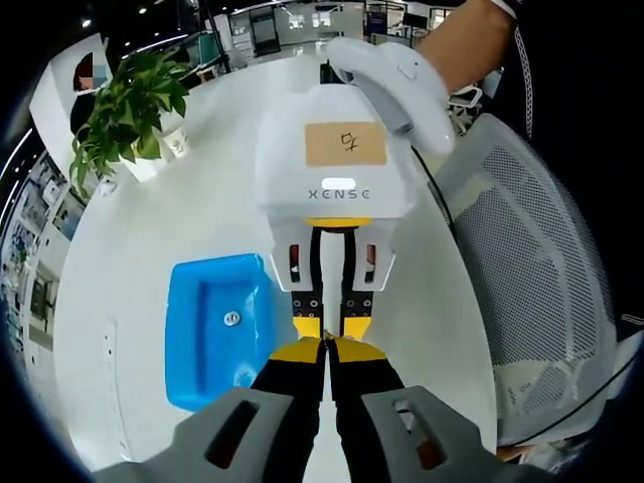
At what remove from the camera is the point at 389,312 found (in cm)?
22.1

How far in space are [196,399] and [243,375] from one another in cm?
6.7

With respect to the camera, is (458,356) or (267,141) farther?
(458,356)

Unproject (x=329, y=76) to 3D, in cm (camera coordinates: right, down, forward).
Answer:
(0.2, -8.6, 8.6)

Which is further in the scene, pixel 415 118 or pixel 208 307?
pixel 208 307

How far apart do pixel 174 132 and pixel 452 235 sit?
619 mm

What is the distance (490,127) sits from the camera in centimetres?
18.9

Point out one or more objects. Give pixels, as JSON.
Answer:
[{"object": "mesh chair", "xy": [543, 253]}]

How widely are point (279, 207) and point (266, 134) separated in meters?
0.03

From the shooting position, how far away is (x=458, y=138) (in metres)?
1.62

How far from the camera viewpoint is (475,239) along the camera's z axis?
267 mm

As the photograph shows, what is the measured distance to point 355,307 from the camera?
5.90 inches

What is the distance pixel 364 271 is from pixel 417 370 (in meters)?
0.14

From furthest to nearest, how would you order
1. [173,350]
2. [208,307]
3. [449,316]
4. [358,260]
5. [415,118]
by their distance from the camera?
[208,307] > [449,316] > [173,350] > [358,260] > [415,118]

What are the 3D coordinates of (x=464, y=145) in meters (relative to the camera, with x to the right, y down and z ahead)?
(0.203, -0.141, 0.238)

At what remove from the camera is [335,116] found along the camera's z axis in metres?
0.06

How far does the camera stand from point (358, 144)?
6.3 cm

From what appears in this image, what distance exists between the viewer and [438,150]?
0.225 feet
